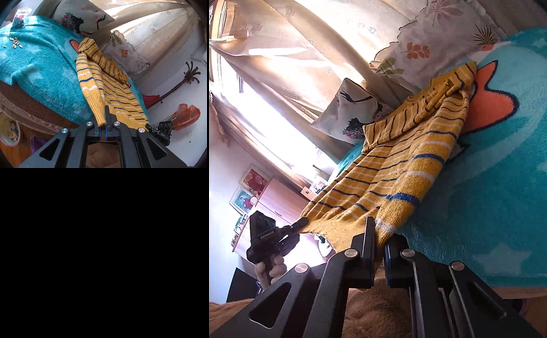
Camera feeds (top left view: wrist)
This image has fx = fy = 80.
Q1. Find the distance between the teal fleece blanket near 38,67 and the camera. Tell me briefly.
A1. Approximately 5.8 inches.

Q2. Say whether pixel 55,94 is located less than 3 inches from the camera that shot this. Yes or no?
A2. No.

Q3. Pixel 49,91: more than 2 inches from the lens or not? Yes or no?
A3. Yes.

